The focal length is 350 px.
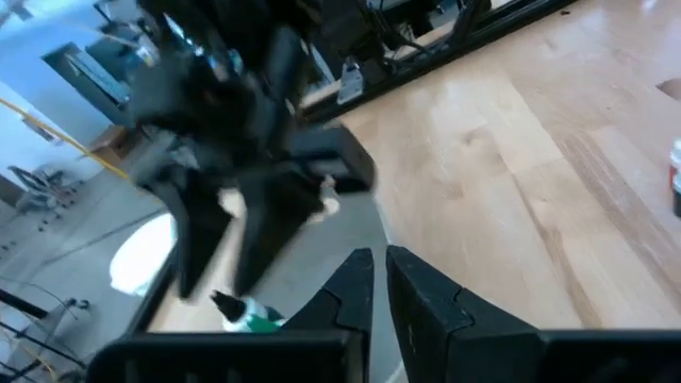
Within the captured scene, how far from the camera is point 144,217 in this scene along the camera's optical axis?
3.590 meters

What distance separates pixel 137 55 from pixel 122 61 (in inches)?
7.17

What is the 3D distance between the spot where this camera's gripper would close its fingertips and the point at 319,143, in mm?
87

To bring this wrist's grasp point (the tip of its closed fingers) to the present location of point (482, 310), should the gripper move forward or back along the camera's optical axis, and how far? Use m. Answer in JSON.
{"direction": "back", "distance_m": 0.044}

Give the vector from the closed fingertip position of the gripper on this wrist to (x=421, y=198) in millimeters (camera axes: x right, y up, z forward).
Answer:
(74, 16, 260)

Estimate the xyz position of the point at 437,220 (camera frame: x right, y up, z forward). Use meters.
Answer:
(0.092, -0.024, 0.336)

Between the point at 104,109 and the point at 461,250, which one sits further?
the point at 104,109

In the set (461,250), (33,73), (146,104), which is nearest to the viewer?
(146,104)

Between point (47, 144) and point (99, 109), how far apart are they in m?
0.953

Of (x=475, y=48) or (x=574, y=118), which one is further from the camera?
(x=475, y=48)

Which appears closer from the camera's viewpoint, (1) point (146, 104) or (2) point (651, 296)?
(1) point (146, 104)

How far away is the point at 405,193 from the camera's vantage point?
390 mm

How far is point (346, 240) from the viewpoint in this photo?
1.222ft

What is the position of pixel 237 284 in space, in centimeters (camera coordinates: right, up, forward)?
(-6.0, -5.1, 19.8)

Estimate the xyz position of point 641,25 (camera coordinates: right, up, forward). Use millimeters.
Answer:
(332, 191, 382)

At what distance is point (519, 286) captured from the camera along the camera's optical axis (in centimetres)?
25.1

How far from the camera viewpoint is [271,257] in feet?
0.682

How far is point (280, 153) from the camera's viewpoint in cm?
19.1

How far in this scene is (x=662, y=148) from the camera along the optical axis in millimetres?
267

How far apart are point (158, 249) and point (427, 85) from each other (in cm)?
112.6

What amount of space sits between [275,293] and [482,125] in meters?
0.306

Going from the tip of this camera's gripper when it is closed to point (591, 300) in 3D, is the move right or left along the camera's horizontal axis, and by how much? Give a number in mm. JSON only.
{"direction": "right", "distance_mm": 150}

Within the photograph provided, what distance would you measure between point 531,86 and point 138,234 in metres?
1.520

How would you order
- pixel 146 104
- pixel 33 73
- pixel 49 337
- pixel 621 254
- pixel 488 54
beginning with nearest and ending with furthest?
pixel 146 104 < pixel 621 254 < pixel 488 54 < pixel 49 337 < pixel 33 73

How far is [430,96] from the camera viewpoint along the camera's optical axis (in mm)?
513

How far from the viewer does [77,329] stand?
2.624m

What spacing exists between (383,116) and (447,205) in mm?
248
